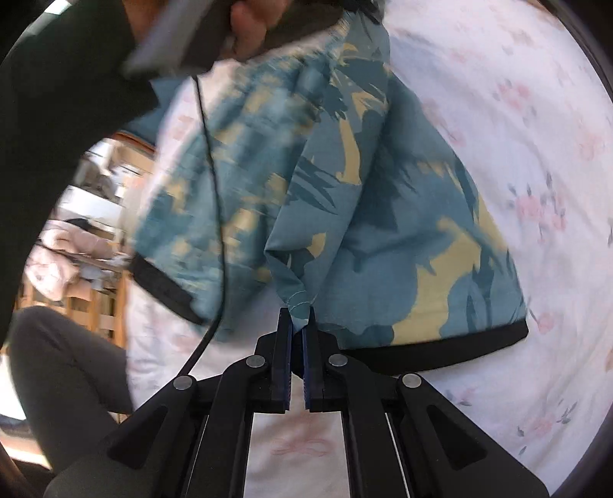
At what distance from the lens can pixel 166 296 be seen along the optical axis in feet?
0.773

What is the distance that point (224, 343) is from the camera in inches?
7.20

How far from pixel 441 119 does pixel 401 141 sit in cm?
4.6

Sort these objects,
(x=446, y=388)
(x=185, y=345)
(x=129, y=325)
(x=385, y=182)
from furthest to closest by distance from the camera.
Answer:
(x=129, y=325) → (x=185, y=345) → (x=385, y=182) → (x=446, y=388)

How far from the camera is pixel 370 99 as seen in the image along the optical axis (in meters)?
0.138

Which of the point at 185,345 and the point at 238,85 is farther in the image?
the point at 238,85

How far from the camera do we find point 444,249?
0.426ft

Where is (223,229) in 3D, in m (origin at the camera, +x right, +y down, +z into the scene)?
(-0.081, -0.020, 0.222)

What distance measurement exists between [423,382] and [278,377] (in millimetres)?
50

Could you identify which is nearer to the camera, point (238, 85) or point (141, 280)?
point (141, 280)

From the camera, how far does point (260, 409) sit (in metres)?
0.064

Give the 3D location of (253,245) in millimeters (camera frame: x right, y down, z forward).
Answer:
(-39, -3, 172)

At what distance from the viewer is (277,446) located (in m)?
0.131

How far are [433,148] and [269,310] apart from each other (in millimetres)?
173

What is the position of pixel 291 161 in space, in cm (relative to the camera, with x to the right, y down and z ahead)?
(-1.2, -7.4, 18.9)

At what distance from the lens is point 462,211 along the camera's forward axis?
12.8 centimetres

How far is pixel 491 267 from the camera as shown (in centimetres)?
11.2

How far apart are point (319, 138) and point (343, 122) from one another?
0.021 metres

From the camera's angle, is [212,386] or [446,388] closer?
[212,386]

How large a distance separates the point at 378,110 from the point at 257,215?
120 millimetres

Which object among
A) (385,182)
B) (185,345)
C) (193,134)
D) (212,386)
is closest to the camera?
(212,386)

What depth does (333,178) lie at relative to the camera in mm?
129

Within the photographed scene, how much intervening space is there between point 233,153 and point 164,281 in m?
0.175
